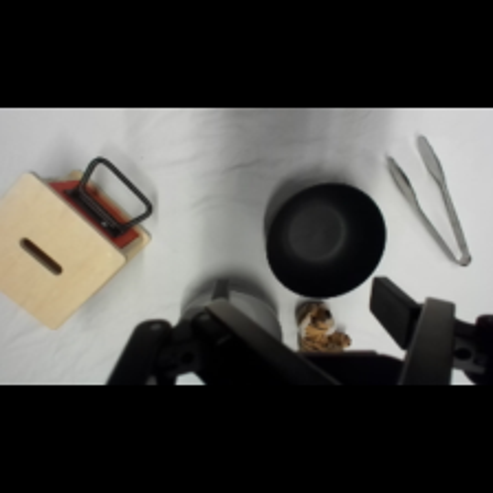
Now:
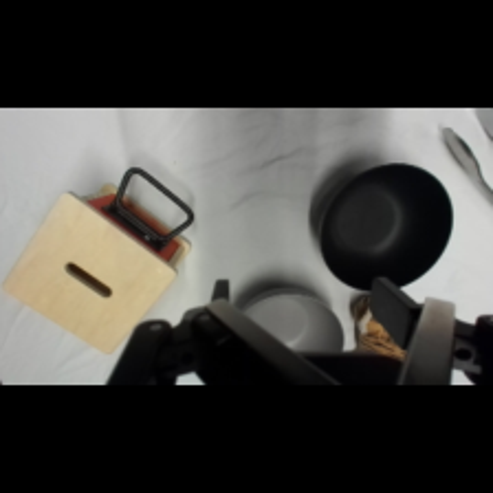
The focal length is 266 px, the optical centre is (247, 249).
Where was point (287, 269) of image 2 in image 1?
[239, 270]
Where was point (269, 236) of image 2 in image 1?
[225, 237]
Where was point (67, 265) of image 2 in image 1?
[21, 240]
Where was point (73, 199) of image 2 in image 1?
[34, 179]
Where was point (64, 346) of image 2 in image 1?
[17, 322]
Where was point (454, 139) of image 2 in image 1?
[395, 168]
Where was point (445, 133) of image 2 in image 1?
[389, 161]
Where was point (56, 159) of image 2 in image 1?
[28, 141]
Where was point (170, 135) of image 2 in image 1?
[140, 132]
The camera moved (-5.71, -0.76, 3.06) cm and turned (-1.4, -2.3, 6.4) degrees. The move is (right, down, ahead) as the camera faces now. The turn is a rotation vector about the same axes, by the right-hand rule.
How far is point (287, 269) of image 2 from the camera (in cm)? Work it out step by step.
In image 1: (239, 270)
Lens distortion: small
Without the rotation = (239, 270) rotated by (1.4, 2.3, -6.4) degrees = (252, 264)
Parallax in x = 252 − 287 = -35 px
Pixels from centre = 252 − 247 = 5 px
Depth = (focal length × move right − pixels from centre × move ahead) ÷ parallax = (266 × (-5.71) − 5 × 3.06) ÷ (-35) = (-1518.86 − 15.3) ÷ (-35) = -1534.16 ÷ (-35) = 43.8 cm
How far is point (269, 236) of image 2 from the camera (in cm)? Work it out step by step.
In image 1: (225, 237)
Lens distortion: small
Without the rotation = (225, 237) rotated by (1.4, 2.3, -6.4) degrees = (234, 232)
Parallax in x = 234 − 269 = -35 px
Pixels from centre = 234 − 247 = -13 px
Depth = (focal length × move right − pixels from centre × move ahead) ÷ parallax = (266 × (-5.71) − (-13) × 3.06) ÷ (-35) = (-1518.86 − (-39.78)) ÷ (-35) = -1479.08 ÷ (-35) = 42.3 cm
